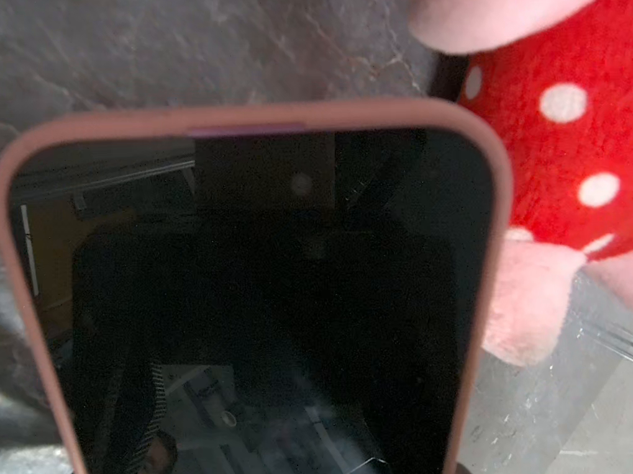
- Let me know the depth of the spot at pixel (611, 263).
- 0.134 m.
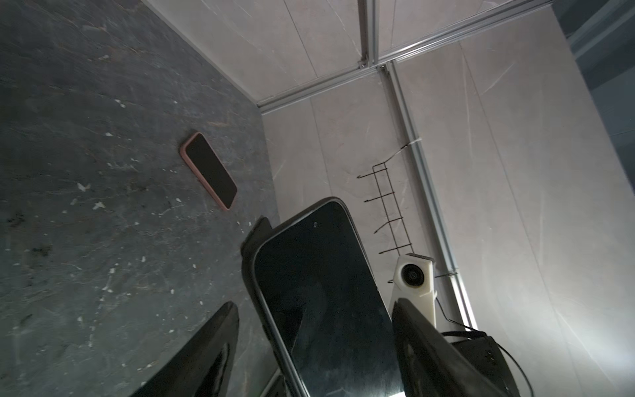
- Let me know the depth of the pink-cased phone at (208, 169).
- 0.441 m.
